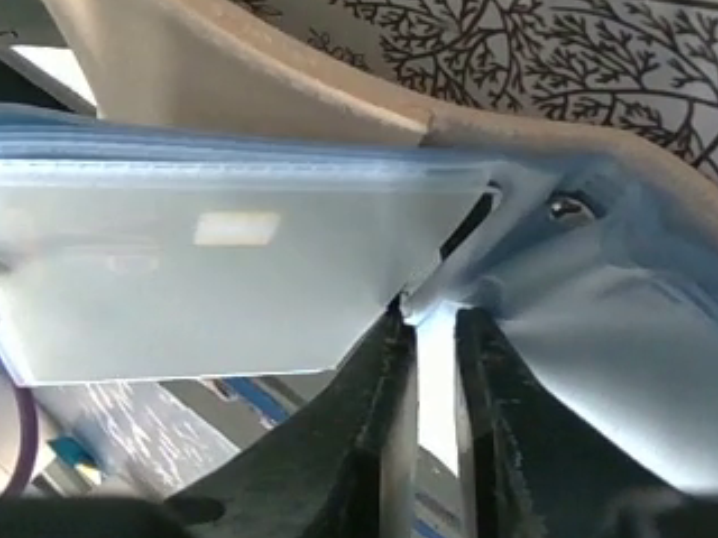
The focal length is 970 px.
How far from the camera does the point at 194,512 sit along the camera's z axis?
7.7cm

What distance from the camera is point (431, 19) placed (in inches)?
4.30

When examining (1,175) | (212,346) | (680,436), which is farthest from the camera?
(212,346)

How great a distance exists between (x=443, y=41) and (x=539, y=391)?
0.041 metres

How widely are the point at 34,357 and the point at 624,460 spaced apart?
3.27 inches

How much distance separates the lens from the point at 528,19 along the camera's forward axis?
0.323ft

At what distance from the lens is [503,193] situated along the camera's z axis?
0.109 m

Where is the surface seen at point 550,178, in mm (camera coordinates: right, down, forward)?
(21, -10, 105)

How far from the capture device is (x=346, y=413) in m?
0.102

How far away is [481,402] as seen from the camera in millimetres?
108

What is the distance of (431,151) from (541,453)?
0.034m

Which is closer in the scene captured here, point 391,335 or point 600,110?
point 600,110

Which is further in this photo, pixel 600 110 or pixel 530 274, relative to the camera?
pixel 530 274

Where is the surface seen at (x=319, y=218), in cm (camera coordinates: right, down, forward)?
(-0.4, -0.6, 11.3)

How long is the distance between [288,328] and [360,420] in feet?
0.134

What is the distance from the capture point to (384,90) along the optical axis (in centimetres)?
10.2

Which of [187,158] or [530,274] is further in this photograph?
[530,274]

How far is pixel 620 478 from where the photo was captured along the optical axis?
0.272 feet

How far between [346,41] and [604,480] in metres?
0.067

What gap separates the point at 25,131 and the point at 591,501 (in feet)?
0.212

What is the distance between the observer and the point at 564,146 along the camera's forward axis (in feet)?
0.332

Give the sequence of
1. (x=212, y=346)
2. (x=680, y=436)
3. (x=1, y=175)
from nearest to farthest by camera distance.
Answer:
(x=1, y=175), (x=680, y=436), (x=212, y=346)

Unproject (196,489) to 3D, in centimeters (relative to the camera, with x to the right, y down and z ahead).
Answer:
(-1.4, 1.9, 8.6)
